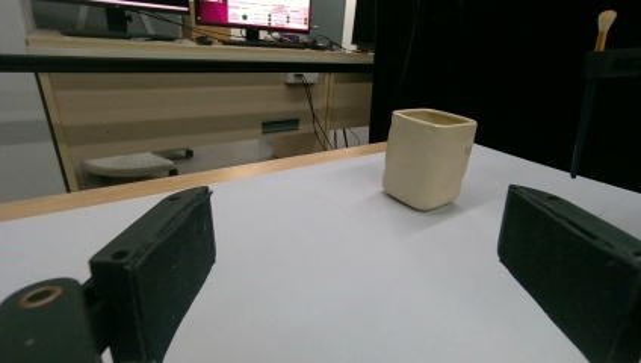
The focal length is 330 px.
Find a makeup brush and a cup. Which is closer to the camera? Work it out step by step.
Makeup brush: at (608, 15), depth ≈ 30.8 cm
Cup: at (430, 138), depth ≈ 35.8 cm
Comparison: 30.8 < 35.8
Closer: makeup brush
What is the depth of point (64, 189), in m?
1.21
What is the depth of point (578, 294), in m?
0.07
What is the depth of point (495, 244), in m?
0.34
